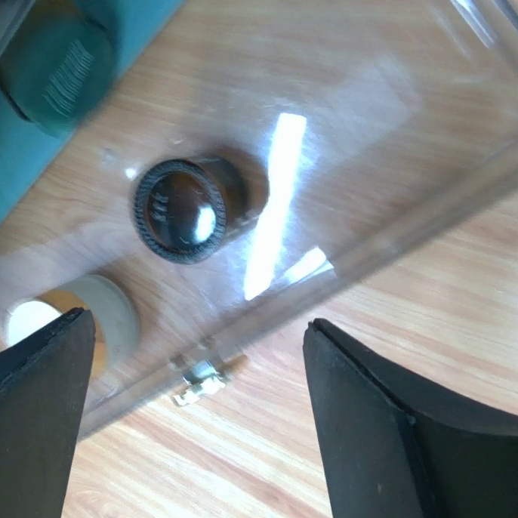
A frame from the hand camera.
If the image is split into two equal columns numbered 0 and 1 from the left, which holds the compact at 113,311, column 1 or column 0?
column 0
In standard image coordinates, where y grows downward, which of the jar at 189,209 or the compact at 113,311 has the larger y value?
the compact
If the gripper slid straight sideways into the compact at 113,311, which side of the compact at 113,311, as the camera sees it, would take the hit, right or left?
right
